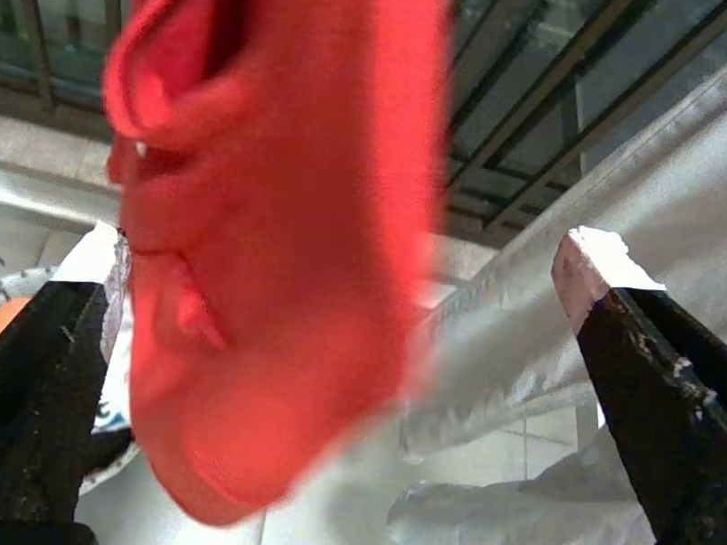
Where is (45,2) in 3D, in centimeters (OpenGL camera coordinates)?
(-46.7, 39.8, -79.6)

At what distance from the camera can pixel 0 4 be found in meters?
0.814

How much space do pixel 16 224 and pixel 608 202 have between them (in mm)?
1082

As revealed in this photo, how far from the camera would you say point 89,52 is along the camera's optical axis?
885mm

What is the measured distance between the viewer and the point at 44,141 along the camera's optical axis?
96.6 cm

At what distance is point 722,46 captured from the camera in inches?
28.69

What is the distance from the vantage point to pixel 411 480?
115.3 cm

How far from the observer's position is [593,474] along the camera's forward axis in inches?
23.13

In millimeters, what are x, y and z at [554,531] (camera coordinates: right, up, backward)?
(180, -248, -579)

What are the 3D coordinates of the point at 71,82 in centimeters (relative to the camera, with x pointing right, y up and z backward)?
(-49.4, 32.2, -92.7)

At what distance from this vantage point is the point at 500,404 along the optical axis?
0.697m

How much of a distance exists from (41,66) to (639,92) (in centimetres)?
88.8

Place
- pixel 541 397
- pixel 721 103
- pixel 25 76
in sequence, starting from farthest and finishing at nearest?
pixel 25 76, pixel 541 397, pixel 721 103

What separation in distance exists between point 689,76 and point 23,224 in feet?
3.794

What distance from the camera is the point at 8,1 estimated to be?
80.4 centimetres

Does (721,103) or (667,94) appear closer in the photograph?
(721,103)

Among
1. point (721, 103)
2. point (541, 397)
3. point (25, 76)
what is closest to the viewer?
point (721, 103)

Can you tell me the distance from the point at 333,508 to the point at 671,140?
0.886m

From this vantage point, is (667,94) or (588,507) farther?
(667,94)

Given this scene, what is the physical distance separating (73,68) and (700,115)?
34.60 inches

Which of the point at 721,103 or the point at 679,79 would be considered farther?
the point at 679,79

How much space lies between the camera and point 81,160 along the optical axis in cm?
98.0

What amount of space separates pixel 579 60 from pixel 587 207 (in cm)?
34.8
